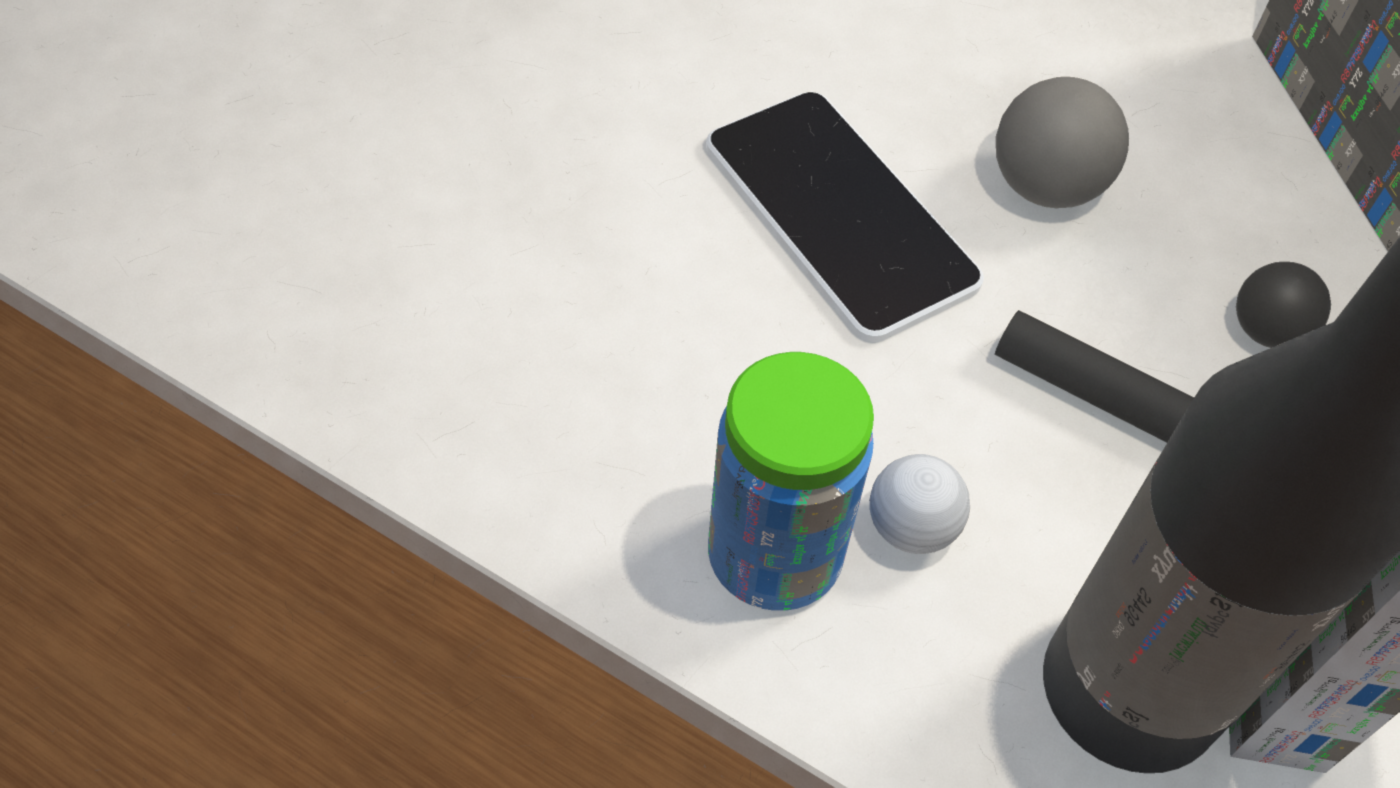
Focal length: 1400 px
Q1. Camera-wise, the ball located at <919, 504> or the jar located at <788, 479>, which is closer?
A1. jar

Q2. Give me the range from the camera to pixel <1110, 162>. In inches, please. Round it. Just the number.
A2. 27

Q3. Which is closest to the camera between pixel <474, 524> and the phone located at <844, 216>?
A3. pixel <474, 524>

